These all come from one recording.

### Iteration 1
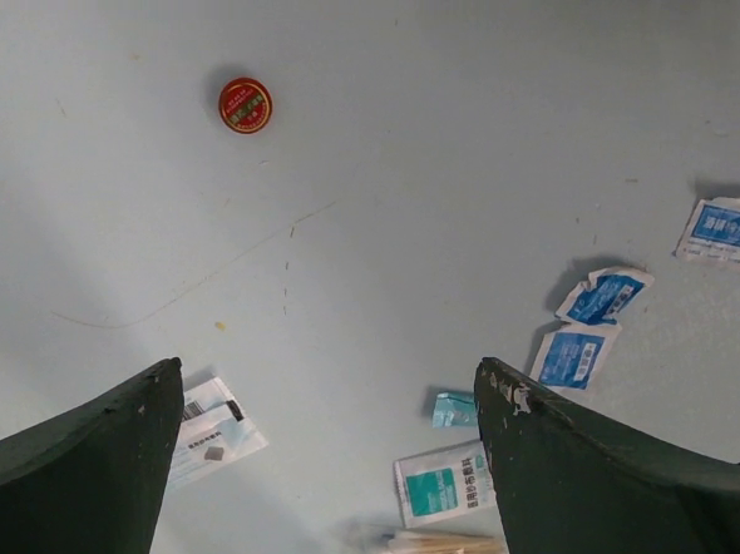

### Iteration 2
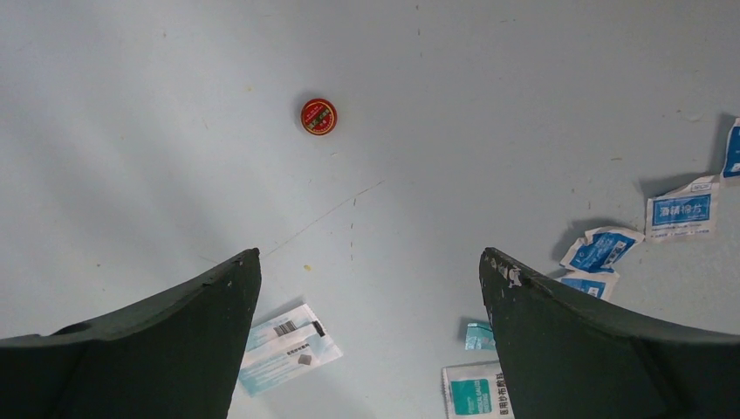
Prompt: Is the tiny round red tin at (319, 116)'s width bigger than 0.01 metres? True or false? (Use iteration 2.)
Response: True

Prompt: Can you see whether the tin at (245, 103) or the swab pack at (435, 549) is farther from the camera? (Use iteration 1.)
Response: the swab pack

